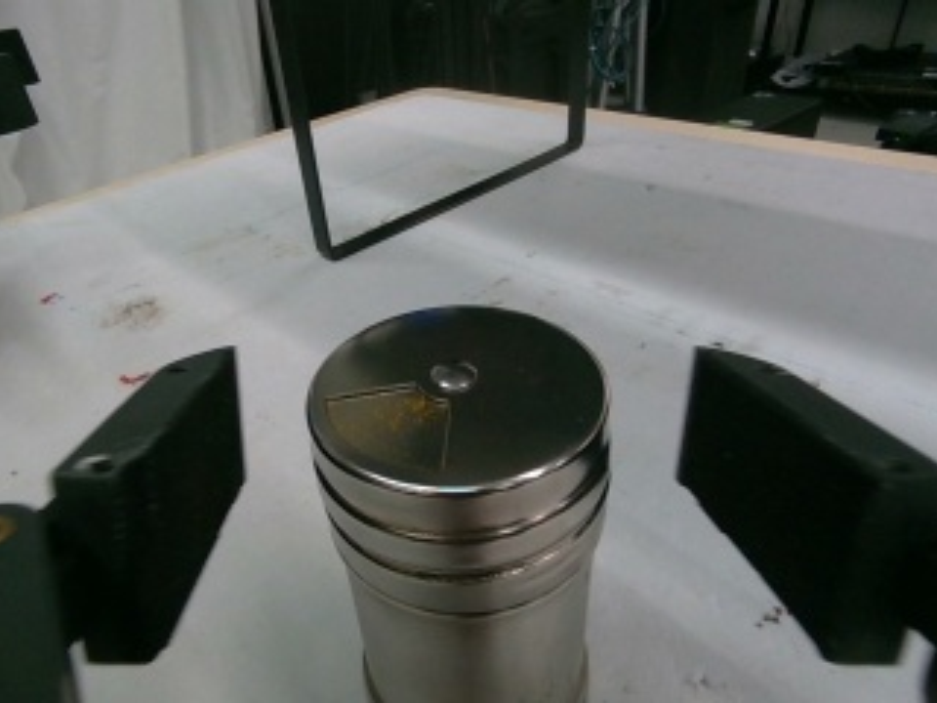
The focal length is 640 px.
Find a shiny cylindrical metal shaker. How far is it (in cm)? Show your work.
Position in the image: (458, 396)
Edge pixels: (326, 505), (601, 505)
Apparent size = 601 − 326 = 275 px
Actual size ≈ 3.5 cm
Distance = focal length × actual size ÷ apparent size = 640 × 3.5 ÷ 275 = 8.1 cm
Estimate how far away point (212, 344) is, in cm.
24.9
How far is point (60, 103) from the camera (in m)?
1.465
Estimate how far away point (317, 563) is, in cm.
15.8
